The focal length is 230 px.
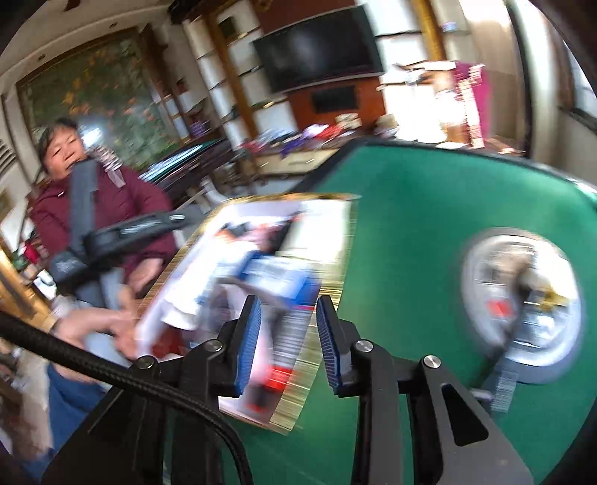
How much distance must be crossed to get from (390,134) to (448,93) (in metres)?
0.970

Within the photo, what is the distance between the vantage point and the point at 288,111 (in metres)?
2.148

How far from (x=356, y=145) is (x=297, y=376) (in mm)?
577

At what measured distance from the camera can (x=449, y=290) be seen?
196 mm

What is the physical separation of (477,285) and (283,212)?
0.298m

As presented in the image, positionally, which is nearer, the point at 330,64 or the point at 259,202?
the point at 259,202

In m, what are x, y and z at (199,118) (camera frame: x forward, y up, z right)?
(2.657, 1.768, -1.209)

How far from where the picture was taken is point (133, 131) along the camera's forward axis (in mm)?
2035

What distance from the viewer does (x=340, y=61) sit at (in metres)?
1.426

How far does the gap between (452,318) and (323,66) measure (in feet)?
6.980

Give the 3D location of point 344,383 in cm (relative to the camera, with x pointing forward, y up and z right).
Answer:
(6.5, -4.6, 1.9)

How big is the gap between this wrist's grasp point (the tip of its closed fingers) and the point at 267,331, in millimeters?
73

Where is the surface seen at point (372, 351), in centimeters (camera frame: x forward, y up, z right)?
(7.3, -3.8, 3.1)

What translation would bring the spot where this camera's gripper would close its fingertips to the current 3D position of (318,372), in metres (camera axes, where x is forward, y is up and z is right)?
(0.055, -0.077, 0.028)

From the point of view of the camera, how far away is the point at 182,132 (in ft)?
8.407

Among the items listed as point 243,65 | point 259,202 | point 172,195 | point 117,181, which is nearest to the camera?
point 259,202

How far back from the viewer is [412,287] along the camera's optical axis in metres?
0.218

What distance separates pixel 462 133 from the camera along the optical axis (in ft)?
2.342

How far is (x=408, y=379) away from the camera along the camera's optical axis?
0.063m

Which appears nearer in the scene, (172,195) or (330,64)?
(172,195)

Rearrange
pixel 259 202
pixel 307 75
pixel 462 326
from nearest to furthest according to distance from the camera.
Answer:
pixel 462 326
pixel 259 202
pixel 307 75

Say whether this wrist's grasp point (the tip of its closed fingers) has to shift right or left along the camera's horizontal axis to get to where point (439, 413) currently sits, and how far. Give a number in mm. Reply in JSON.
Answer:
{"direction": "right", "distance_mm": 43}

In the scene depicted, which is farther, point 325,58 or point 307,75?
point 307,75

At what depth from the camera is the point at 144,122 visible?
83.34 inches

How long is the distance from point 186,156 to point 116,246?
1.507m

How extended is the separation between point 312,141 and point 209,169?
1068mm

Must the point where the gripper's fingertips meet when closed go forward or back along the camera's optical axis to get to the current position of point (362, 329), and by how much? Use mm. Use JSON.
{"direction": "forward", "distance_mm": 76}
